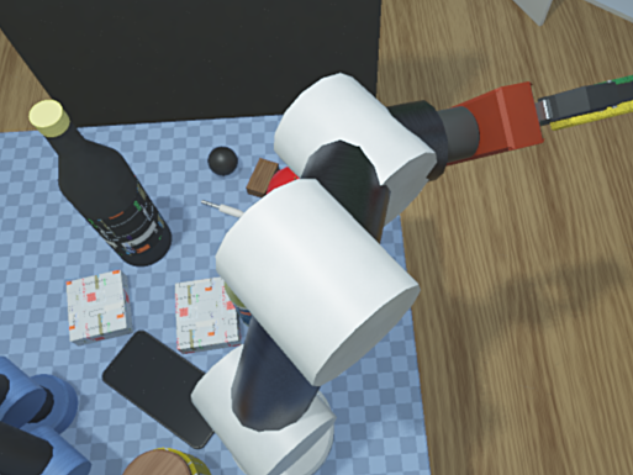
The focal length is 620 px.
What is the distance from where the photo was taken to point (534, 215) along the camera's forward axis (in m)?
1.66

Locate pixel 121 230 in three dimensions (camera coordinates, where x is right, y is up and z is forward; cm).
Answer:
(-22.9, 0.9, 74.5)

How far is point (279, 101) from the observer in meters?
1.25

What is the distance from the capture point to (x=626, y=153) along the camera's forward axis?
67.76 inches

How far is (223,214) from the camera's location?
87.6 centimetres

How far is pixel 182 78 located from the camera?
1.17m

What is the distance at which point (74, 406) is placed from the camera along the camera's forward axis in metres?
0.77

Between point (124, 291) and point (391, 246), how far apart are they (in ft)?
1.17

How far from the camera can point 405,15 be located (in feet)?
6.45

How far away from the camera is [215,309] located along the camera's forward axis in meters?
0.79

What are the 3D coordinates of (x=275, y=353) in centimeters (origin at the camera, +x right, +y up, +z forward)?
(-2.8, -8.1, 43.5)

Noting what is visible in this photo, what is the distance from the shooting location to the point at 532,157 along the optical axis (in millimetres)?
1733

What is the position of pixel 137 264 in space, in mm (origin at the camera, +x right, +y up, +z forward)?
(-238, -36, 842)

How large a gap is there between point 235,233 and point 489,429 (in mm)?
1235

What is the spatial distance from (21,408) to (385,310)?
47.5cm
